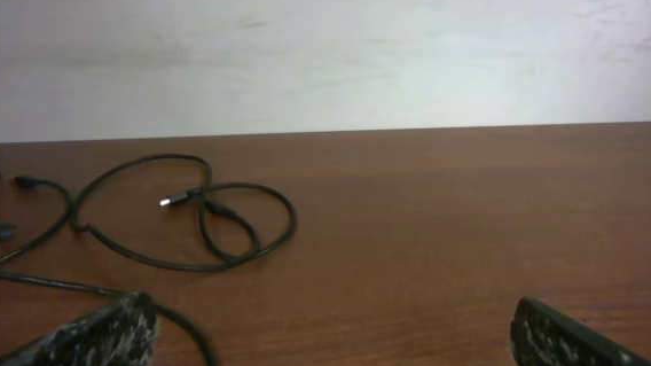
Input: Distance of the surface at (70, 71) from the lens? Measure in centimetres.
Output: 55.7 centimetres.
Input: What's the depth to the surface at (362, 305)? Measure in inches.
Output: 12.3 inches.
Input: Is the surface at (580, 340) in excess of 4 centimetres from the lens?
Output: yep
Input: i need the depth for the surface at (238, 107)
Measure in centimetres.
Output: Around 60.1 centimetres.
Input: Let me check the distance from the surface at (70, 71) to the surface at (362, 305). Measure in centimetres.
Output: Best guess: 54.3 centimetres.
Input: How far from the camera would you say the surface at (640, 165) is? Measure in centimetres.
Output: 52.0 centimetres or so.
